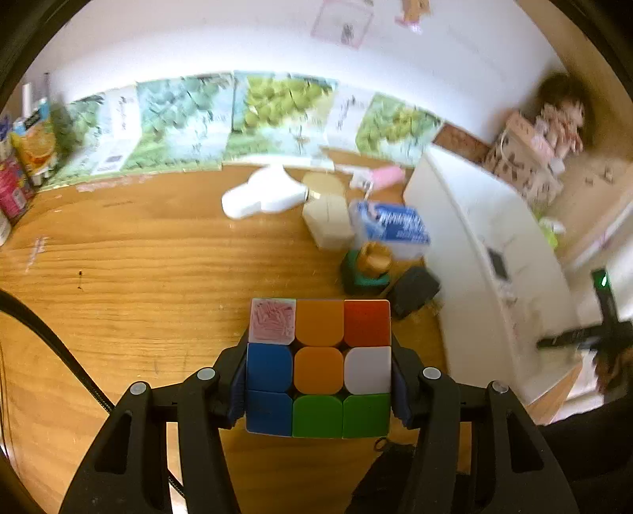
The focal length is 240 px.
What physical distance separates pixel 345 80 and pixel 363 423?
39.4 centimetres

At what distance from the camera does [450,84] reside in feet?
0.940

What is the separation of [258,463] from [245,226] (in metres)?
0.210

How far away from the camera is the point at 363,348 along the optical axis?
0.086 metres

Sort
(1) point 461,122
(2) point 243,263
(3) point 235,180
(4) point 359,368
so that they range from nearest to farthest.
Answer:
(4) point 359,368 → (2) point 243,263 → (3) point 235,180 → (1) point 461,122

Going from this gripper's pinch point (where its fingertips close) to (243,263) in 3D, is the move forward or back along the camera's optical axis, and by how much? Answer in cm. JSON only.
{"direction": "forward", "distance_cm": 8.0}

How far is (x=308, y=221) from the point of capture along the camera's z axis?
0.242 metres

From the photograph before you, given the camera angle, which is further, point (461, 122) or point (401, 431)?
point (461, 122)

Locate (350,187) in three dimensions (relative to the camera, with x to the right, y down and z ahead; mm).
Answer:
(44, -101, 307)

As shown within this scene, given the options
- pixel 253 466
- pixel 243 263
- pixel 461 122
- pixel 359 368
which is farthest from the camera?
pixel 461 122

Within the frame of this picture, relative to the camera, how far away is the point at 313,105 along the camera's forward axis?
317mm

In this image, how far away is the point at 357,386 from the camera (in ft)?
0.265

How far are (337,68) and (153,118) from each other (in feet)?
0.943

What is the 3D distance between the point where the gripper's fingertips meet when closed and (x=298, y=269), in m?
0.098

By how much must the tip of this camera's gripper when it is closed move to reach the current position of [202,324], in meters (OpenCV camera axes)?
(-0.090, 0.012, 0.041)

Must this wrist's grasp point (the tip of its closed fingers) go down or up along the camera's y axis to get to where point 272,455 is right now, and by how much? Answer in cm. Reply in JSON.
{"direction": "down", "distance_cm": 10.1}

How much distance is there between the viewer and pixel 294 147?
0.331 m

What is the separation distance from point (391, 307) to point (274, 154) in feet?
0.814

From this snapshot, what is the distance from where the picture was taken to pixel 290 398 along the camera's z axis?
0.262ft

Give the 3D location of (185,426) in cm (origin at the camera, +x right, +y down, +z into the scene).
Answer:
(-3.6, 4.5, 4.9)

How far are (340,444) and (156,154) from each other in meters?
0.397

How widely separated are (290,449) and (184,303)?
140 millimetres

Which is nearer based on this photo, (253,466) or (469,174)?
(253,466)

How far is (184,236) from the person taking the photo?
0.684ft

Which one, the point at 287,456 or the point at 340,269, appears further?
the point at 340,269

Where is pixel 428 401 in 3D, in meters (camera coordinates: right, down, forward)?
(0.036, 0.045, 0.064)

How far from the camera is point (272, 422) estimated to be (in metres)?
0.076
